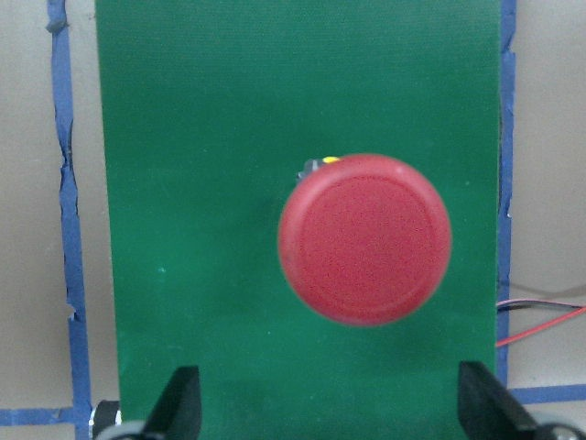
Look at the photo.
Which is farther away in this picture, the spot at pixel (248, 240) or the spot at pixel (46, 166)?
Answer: spot at pixel (46, 166)
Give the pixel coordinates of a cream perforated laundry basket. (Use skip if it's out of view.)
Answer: skip
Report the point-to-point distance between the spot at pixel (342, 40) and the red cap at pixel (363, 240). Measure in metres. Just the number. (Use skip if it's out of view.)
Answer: 0.076
